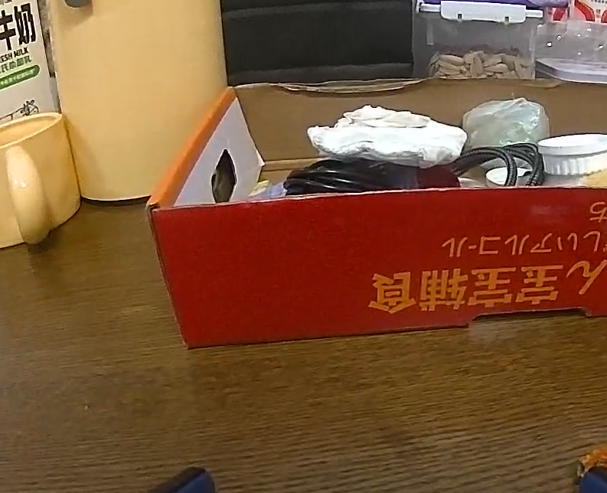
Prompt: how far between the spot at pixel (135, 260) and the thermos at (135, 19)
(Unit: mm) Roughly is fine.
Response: 176

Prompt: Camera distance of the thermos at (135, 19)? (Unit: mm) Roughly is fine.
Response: 381

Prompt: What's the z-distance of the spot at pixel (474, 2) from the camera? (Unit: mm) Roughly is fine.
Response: 478

